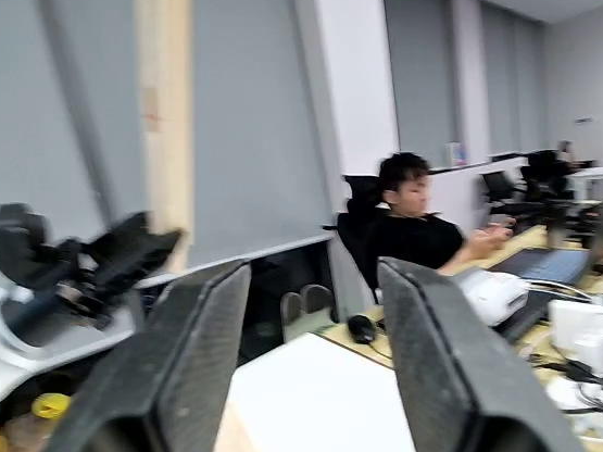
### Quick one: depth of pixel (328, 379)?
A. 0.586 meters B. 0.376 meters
A

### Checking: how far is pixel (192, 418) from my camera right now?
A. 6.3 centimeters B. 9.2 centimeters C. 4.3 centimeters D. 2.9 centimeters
A

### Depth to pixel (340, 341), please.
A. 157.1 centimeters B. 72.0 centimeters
B

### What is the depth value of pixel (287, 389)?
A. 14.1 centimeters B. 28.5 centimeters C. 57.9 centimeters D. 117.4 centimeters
C

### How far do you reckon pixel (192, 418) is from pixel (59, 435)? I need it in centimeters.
2.1 centimeters

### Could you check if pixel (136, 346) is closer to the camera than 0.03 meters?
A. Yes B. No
B

